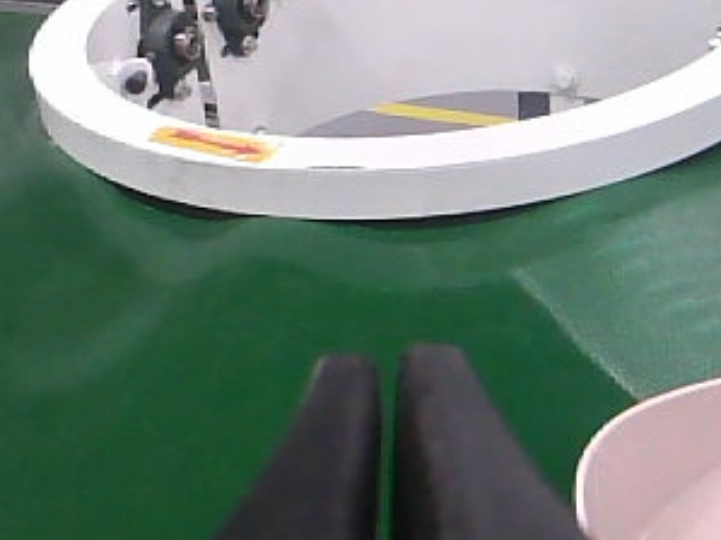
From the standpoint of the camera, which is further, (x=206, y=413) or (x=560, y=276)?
(x=560, y=276)

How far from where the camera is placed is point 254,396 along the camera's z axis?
1.794 ft

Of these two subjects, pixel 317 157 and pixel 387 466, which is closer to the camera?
pixel 387 466

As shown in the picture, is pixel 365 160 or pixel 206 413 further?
pixel 365 160

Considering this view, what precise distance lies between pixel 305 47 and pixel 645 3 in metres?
0.331

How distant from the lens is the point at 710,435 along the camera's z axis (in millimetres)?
460

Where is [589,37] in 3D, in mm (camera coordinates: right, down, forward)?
(227, -231, 1161)

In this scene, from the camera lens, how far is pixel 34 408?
0.558 meters

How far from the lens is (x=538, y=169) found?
0.642m

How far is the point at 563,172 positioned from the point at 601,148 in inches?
0.99

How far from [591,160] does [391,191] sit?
11.1 centimetres

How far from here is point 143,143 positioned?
696 millimetres

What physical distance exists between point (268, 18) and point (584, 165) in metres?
0.550

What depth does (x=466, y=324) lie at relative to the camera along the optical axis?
22.62 inches

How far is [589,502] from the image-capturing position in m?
0.392

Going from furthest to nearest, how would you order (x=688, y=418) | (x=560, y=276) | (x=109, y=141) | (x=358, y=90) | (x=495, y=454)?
(x=358, y=90) > (x=109, y=141) > (x=560, y=276) > (x=688, y=418) > (x=495, y=454)

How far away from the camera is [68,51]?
838 mm

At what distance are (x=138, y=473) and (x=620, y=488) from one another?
0.665 ft

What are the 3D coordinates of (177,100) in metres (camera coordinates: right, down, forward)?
(-0.160, -0.147, 1.025)

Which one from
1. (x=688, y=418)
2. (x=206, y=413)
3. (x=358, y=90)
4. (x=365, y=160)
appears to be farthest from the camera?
(x=358, y=90)

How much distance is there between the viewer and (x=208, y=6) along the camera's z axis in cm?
106.3

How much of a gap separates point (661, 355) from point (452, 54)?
723 mm

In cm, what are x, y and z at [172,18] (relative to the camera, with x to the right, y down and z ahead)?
(-15.9, -21.1, 98.7)
